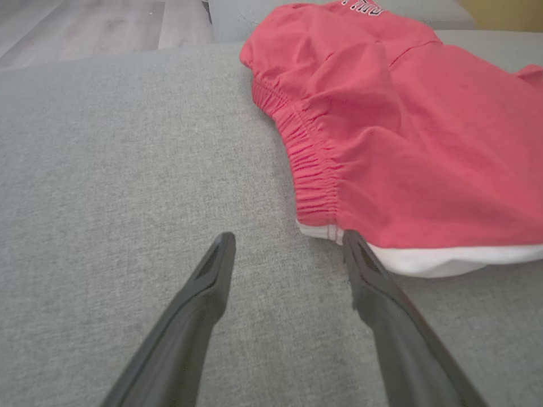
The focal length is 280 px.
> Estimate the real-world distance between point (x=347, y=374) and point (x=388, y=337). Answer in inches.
Around 2 in.
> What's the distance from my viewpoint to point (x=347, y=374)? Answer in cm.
Around 10 cm.
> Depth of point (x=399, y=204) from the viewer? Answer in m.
Around 0.12 m.
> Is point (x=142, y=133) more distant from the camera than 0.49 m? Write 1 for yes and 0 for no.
0
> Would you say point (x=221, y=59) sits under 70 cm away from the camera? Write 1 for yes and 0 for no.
1
